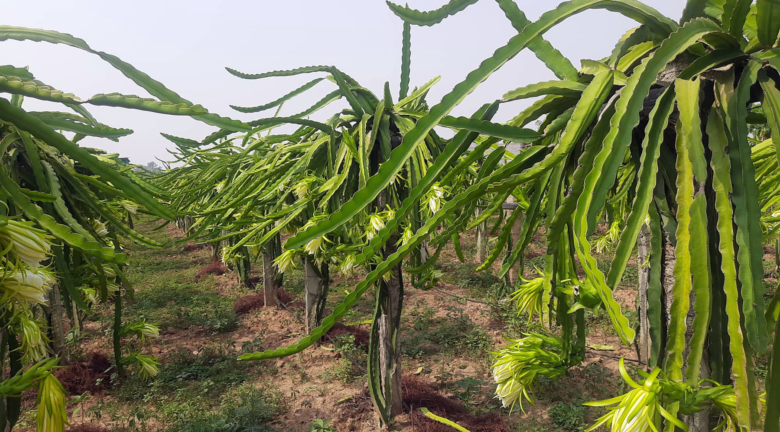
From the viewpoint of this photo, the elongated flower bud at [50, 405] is six feet away.
